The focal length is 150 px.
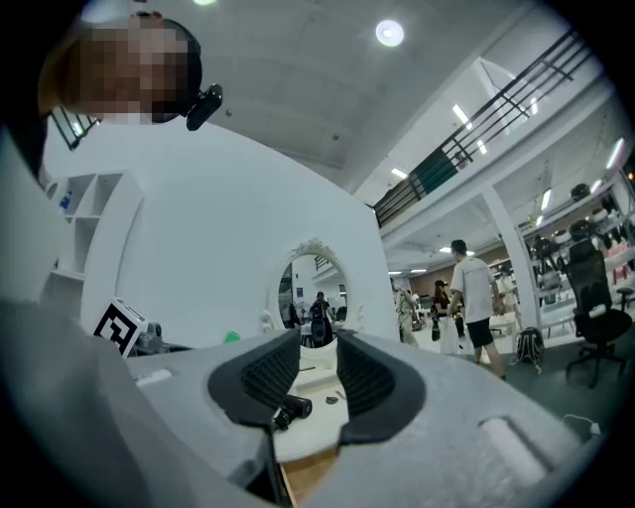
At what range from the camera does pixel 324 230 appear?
1.030 metres

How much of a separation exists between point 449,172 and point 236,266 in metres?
3.428

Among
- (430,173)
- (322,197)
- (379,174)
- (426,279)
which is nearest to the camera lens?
(322,197)

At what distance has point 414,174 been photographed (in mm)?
2721

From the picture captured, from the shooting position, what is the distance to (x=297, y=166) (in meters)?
1.212

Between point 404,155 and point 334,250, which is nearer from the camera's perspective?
point 334,250

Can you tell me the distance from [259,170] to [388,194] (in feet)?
11.170

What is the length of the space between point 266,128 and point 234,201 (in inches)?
159.84

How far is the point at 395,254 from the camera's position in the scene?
4.202 m

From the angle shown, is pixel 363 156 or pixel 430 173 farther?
pixel 363 156

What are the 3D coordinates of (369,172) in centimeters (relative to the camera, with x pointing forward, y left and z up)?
(419.6, -157.1, 251.8)

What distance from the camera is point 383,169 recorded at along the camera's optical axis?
4.264 meters

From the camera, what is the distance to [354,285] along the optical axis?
968 millimetres

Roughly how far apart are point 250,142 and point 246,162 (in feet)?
1.026

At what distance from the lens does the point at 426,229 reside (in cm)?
272.8

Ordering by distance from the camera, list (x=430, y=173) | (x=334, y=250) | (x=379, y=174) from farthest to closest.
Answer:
(x=379, y=174), (x=430, y=173), (x=334, y=250)

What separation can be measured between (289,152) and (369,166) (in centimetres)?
249.8

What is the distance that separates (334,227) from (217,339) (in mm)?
986

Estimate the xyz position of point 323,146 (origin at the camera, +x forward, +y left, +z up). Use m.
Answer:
(3.949, -0.150, 3.214)

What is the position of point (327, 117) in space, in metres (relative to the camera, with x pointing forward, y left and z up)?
(3.150, -0.236, 3.577)

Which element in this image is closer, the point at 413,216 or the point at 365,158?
the point at 413,216

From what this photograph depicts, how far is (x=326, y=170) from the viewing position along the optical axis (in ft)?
15.071

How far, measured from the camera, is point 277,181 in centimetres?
105.5
